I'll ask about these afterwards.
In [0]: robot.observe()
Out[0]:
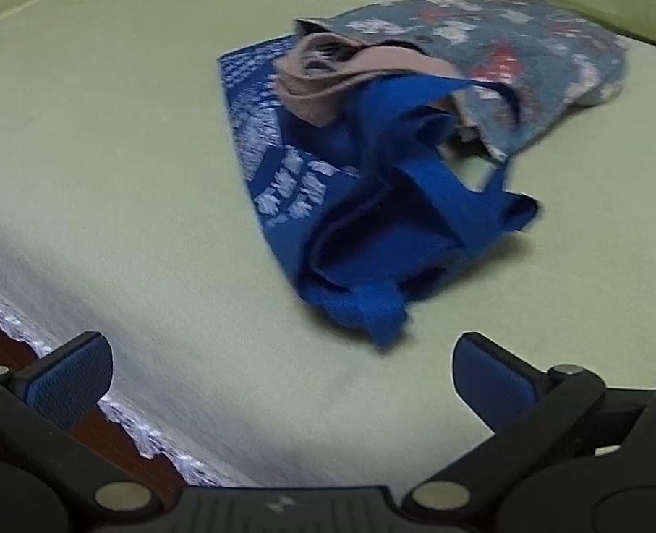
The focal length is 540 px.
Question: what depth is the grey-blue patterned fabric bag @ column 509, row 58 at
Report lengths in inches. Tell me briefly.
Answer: About 15.3 inches.

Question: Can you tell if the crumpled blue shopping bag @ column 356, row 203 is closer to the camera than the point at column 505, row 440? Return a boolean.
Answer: False

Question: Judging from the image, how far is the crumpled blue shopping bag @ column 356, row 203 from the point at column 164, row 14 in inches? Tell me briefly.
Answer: That's roughly 22.1 inches.

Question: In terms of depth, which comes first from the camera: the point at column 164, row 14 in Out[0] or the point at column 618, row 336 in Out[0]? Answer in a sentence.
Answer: The point at column 618, row 336 in Out[0] is the nearer one.

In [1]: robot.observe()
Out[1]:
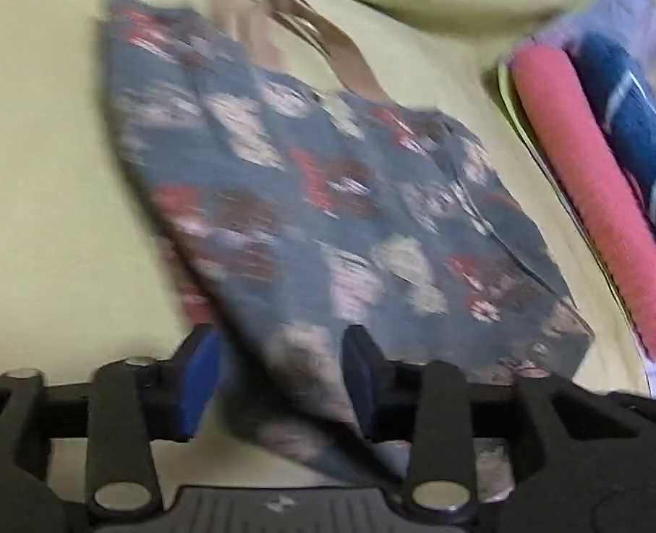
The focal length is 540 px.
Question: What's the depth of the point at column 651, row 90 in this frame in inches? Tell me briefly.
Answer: Depth: 31.4 inches.

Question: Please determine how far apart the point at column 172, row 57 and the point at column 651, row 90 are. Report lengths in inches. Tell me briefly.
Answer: 34.1 inches

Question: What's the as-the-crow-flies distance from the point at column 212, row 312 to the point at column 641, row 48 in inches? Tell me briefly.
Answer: Straight line: 37.6 inches.

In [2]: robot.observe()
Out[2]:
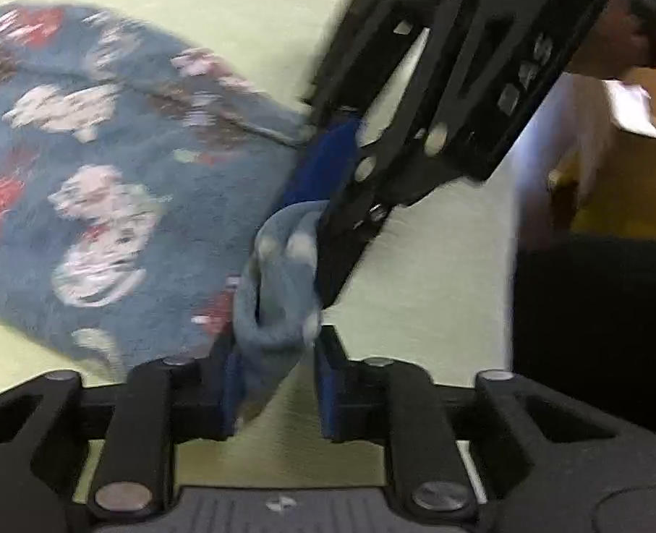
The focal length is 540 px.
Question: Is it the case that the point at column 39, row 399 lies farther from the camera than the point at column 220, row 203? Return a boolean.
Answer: False

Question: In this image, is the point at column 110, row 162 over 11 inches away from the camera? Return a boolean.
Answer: False

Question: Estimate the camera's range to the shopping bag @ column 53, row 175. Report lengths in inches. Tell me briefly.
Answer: Looks like 7.9 inches.

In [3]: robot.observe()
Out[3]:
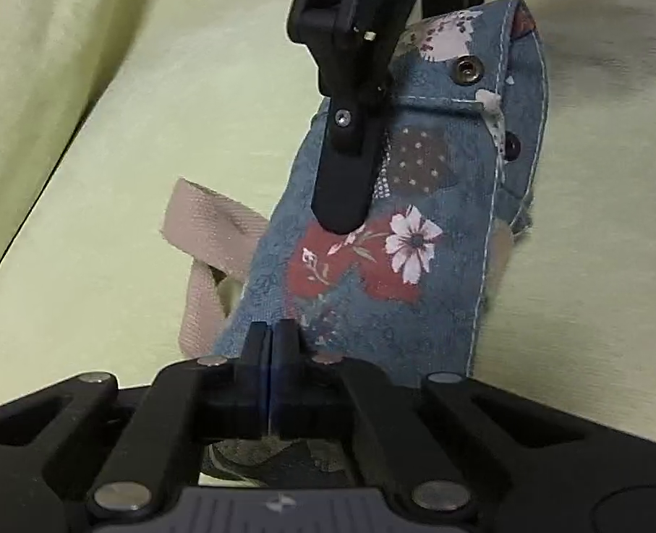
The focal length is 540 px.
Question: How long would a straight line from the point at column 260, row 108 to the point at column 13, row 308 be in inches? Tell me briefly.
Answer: That's roughly 10.3 inches.

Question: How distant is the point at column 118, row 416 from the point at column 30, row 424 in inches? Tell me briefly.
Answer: 0.7 inches

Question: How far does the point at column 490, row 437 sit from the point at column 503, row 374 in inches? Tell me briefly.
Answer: Approximately 5.1 inches.

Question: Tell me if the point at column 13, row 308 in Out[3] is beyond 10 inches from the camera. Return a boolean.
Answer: True

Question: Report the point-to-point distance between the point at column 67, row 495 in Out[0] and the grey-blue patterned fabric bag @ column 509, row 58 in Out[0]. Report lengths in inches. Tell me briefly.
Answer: It's about 16.5 inches.

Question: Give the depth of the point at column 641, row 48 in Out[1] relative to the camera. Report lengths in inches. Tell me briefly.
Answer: It's roughly 32.2 inches from the lens.

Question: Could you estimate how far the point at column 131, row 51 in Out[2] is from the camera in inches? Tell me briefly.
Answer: Depth: 8.9 inches.

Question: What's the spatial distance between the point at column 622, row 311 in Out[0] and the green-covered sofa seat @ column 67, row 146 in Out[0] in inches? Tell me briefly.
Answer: I'd say 18.5 inches.

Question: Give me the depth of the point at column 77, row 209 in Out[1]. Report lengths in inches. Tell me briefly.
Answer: Depth: 8.7 inches.

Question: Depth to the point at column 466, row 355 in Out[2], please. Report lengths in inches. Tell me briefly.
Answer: Estimated at 7.8 inches.

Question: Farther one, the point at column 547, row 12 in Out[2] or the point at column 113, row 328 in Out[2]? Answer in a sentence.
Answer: The point at column 113, row 328 in Out[2] is further away.

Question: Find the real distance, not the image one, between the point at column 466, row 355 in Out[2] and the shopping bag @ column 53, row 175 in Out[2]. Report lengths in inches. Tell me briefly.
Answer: approx 7.0 inches

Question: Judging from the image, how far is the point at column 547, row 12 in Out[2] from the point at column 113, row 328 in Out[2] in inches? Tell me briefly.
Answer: It comes to 6.3 inches.

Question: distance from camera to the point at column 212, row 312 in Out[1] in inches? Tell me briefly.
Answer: 8.9 inches from the camera.

